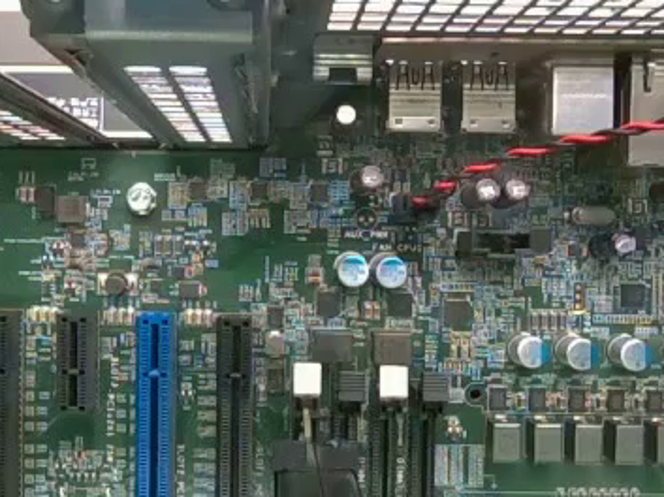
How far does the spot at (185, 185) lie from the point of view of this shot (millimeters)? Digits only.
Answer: 192
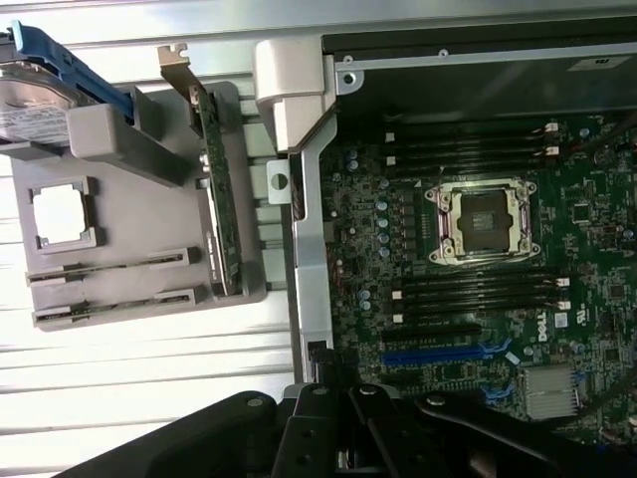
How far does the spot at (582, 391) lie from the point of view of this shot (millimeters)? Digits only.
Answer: 359
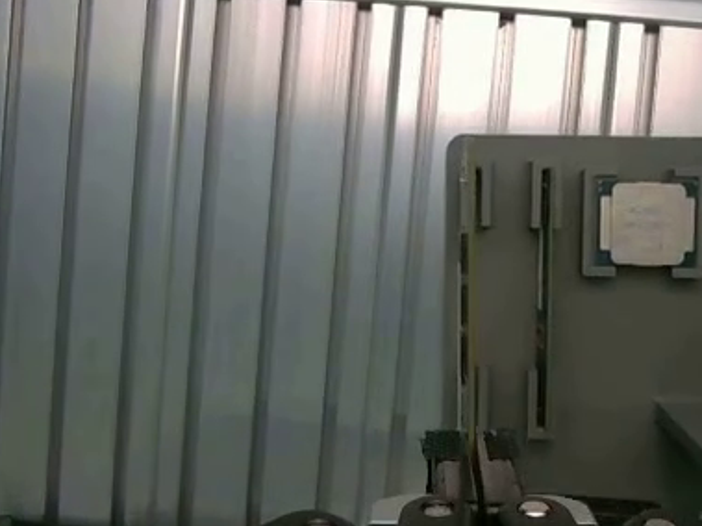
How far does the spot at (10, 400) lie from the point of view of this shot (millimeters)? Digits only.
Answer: 449
